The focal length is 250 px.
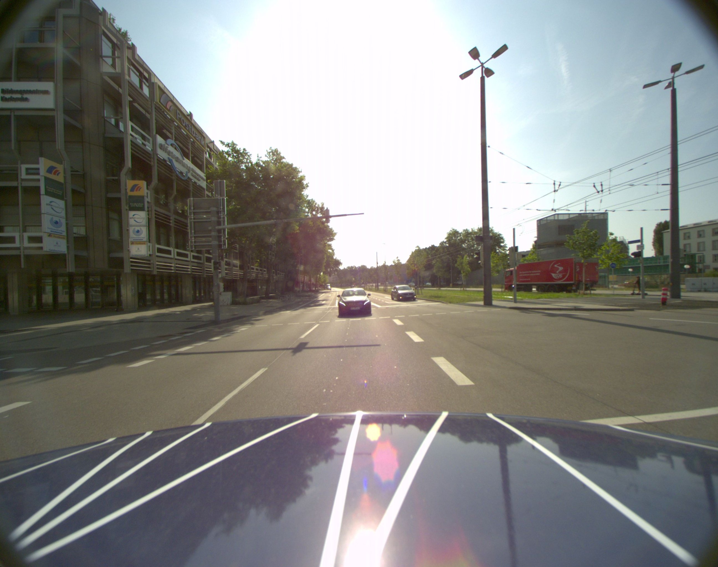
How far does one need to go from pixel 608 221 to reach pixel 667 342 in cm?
5550

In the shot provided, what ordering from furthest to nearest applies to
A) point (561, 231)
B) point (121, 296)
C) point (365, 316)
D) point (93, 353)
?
1. point (561, 231)
2. point (121, 296)
3. point (365, 316)
4. point (93, 353)

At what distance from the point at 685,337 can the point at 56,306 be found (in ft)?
125

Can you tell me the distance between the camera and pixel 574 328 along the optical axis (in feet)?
25.7

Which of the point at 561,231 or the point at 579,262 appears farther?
the point at 561,231

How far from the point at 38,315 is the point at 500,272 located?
65.2m

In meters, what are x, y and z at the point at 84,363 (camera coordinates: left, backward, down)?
(7.32, -6.68, 2.03)

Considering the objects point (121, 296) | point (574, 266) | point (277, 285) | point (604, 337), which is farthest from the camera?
point (277, 285)

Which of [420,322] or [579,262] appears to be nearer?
[420,322]

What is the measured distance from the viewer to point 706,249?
79970 mm

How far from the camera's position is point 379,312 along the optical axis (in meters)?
15.1

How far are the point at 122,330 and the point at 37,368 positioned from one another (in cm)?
587

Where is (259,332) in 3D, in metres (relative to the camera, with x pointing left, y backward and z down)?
(4.20, -10.51, 1.91)

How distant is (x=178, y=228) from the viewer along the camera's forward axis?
2261 centimetres

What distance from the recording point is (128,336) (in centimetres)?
1023

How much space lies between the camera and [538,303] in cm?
1495

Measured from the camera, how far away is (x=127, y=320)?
48.6 ft

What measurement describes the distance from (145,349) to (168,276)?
24200 millimetres

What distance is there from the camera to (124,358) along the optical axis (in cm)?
708

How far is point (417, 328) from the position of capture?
30.6 ft

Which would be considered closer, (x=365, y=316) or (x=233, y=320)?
(x=365, y=316)

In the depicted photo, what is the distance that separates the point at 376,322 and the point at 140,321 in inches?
533

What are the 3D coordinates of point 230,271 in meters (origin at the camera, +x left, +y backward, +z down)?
(17.77, -34.42, -2.06)
